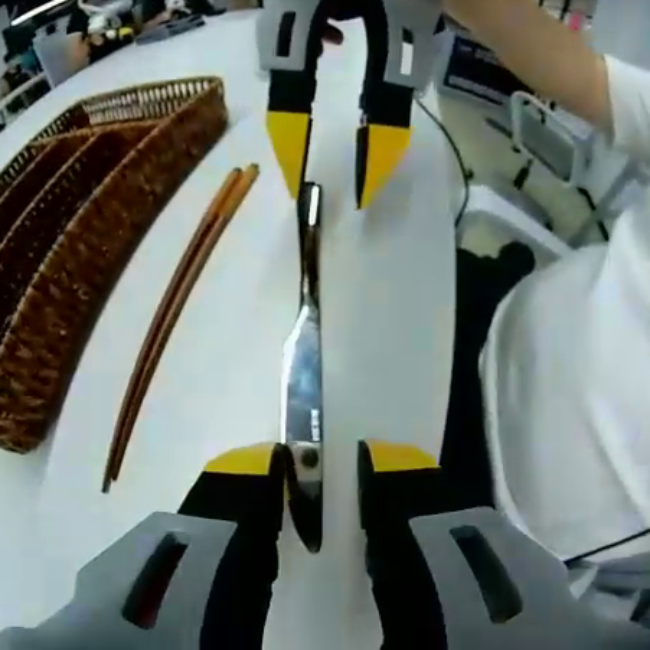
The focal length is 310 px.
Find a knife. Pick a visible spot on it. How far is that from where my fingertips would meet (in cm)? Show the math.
Where the fingertips would meet: at (301, 432), depth ≈ 12.4 cm
Knife: at (300, 379), depth ≈ 14.2 cm
Ahead = object depth - fingertip depth = 14.2 - 12.4 = 1.8 cm
Right of the fingertips ≈ -0.1 cm
Down from the fingertips ≈ -2.0 cm
Distance = √(ahead² + right² + down²) = √(1.8² + (-0.1)² + (-2.0)²) = 2.7 cm
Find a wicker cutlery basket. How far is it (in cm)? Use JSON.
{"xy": [156, 127], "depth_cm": 18.2}
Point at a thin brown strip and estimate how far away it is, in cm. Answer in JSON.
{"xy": [237, 185], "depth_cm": 20.1}
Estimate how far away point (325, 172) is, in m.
0.21
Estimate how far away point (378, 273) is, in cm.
17.2
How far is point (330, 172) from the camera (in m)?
0.21
